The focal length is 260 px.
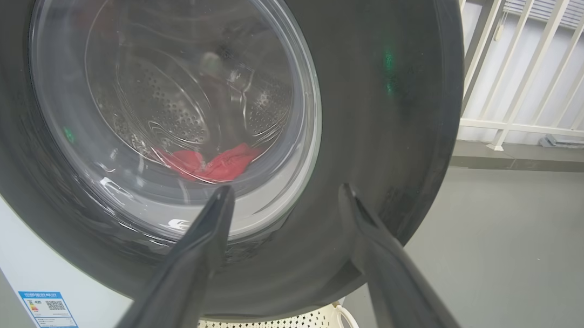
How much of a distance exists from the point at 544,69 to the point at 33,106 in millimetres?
2174

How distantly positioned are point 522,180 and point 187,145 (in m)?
1.733

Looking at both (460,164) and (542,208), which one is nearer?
(542,208)

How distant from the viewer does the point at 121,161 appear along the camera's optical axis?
14.42 inches

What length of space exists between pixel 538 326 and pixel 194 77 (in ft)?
3.101

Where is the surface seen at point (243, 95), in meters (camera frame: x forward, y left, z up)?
(0.371, 0.069, 0.095)

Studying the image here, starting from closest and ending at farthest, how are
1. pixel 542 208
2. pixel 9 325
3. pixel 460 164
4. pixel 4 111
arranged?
pixel 4 111, pixel 9 325, pixel 542 208, pixel 460 164

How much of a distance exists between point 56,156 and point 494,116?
6.638ft

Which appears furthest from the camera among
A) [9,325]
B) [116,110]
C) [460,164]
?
[460,164]

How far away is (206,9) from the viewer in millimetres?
303

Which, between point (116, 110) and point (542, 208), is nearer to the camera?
point (116, 110)

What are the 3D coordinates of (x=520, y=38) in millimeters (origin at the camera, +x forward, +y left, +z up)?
(1398, -1228, 679)

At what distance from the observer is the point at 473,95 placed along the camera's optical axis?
5.188ft

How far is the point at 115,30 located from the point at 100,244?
273mm

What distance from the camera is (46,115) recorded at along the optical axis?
298 millimetres

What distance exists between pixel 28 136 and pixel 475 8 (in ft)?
5.905

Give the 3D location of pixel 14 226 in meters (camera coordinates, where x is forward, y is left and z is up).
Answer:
(0.344, 0.390, -0.088)

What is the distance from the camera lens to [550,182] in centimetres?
142.3

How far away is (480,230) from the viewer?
38.14 inches

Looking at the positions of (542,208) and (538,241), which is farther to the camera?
(542,208)

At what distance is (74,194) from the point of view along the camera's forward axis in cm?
32.7

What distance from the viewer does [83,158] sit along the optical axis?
338 millimetres

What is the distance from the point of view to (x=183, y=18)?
0.309 meters
